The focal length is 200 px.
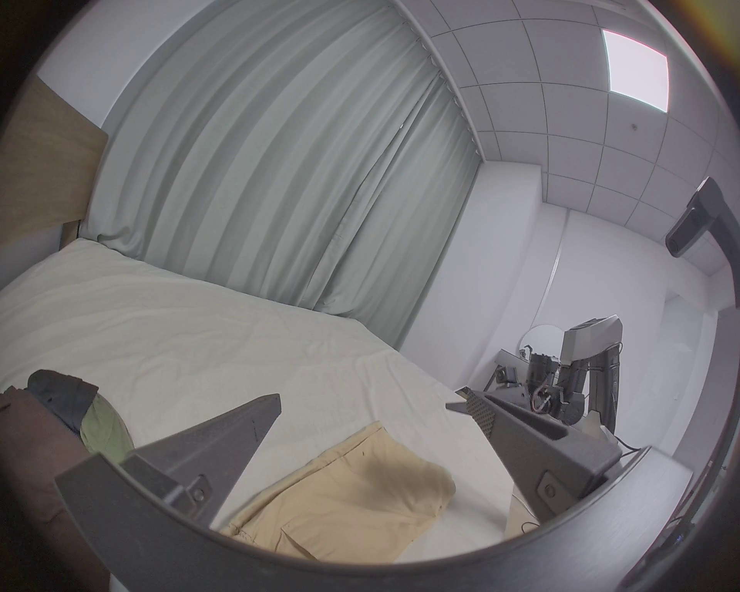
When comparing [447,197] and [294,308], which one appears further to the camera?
[447,197]

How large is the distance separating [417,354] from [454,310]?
0.64 metres

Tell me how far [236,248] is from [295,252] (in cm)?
36.7

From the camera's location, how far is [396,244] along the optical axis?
1.67 meters

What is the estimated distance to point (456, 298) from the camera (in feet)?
6.75

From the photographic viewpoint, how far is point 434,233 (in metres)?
2.00

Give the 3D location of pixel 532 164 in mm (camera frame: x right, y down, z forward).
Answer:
(1998, -1626, 1738)

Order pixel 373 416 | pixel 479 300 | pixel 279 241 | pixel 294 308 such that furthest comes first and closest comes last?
pixel 479 300 > pixel 294 308 > pixel 279 241 > pixel 373 416

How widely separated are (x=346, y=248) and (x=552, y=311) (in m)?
2.53

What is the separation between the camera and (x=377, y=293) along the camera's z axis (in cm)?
179.4

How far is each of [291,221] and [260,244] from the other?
22.4 cm

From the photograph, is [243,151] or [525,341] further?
[525,341]

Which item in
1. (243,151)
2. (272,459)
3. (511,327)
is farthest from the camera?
(511,327)

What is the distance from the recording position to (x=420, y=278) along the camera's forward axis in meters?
2.11

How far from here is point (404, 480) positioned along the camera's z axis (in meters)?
0.35

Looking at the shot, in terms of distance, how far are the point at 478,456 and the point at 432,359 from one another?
157.1 cm

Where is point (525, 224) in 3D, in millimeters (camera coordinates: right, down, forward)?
(1678, -777, 1741)

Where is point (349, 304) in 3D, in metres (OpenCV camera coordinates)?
(-0.161, 0.064, 1.618)

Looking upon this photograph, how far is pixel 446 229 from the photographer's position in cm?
211.9

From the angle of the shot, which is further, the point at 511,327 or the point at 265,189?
the point at 511,327

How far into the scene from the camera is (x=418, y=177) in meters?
1.58

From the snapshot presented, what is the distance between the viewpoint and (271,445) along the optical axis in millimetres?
314

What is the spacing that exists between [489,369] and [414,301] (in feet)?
4.31
